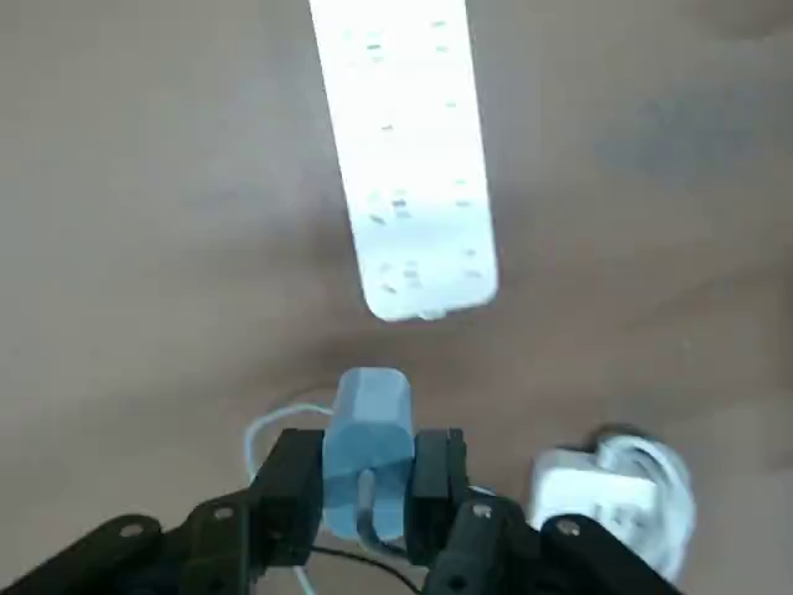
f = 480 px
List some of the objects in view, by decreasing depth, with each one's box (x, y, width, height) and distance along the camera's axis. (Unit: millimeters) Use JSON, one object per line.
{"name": "white charger with cable", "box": [527, 435, 169, 148], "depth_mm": 319}
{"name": "white power strip", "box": [310, 0, 188, 321], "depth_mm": 259}
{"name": "white charger with cable", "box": [243, 368, 251, 227], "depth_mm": 122}

